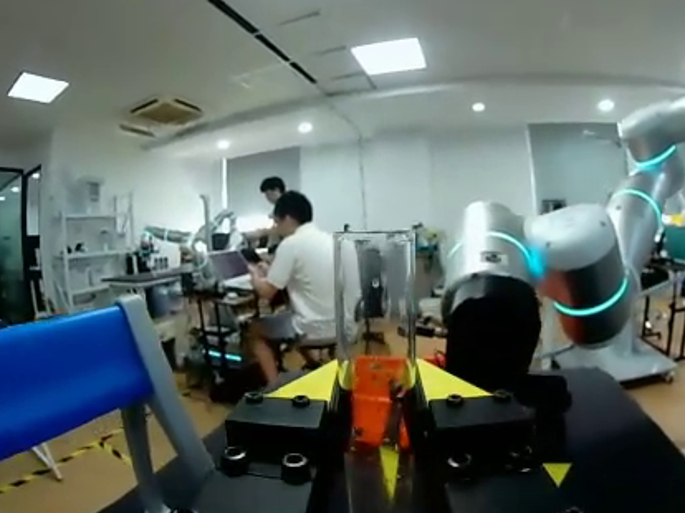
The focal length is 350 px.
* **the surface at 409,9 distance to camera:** 2.05 m.
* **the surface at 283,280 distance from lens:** 1.92 m.
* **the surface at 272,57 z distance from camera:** 2.73 m.
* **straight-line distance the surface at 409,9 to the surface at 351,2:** 0.43 m.
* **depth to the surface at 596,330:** 0.33 m.
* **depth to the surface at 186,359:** 2.70 m.
